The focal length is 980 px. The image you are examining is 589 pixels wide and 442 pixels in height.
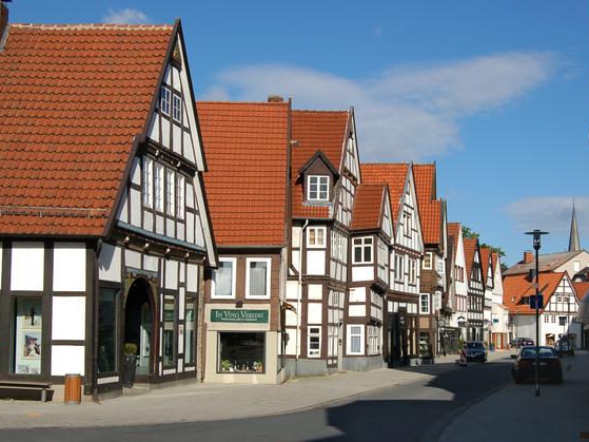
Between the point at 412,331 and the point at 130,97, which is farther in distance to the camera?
the point at 412,331

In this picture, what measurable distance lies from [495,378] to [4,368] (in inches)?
1024

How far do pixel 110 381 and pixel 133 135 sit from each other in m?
6.44

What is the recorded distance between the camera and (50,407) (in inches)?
870

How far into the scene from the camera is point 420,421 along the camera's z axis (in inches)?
838

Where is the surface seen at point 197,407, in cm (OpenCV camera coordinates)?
(-237, 455, 2383)

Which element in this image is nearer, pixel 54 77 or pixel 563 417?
pixel 563 417

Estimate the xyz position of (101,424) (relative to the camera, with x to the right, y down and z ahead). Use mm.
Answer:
(-3759, 3964, 19041)

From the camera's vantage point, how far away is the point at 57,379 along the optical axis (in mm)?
23797

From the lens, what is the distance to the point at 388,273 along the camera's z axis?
54.6 metres

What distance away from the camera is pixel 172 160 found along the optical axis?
29885 millimetres

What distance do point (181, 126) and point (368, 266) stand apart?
2036 cm

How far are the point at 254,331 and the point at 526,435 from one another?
60.8 ft

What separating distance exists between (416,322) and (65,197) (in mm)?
41787

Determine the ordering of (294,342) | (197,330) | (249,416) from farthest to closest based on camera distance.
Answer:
(294,342) > (197,330) > (249,416)

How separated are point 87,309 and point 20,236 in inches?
94.6

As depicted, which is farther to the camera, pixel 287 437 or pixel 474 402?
pixel 474 402

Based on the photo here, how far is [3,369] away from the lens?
23.8 meters

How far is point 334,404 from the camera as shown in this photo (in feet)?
87.7

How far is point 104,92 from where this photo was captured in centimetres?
2711

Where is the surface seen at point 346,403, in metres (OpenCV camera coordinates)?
(1.43, 5.06, 27.12)

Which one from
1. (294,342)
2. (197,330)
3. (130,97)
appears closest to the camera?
(130,97)

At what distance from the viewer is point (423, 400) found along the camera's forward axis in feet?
92.5
